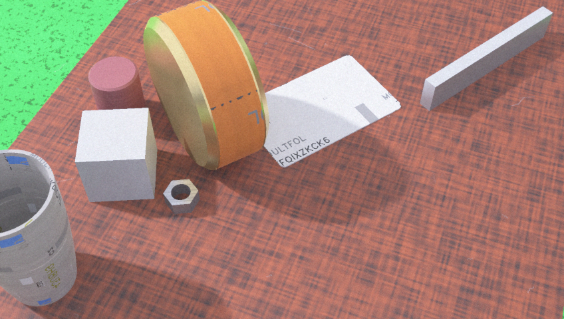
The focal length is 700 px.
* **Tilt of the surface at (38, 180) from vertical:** 2°
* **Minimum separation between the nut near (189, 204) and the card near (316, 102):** 2in
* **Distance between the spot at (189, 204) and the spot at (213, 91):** 3in
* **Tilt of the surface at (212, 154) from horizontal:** 85°
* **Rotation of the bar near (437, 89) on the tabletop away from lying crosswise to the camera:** 38°
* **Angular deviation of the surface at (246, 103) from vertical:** 28°
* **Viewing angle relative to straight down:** 38°
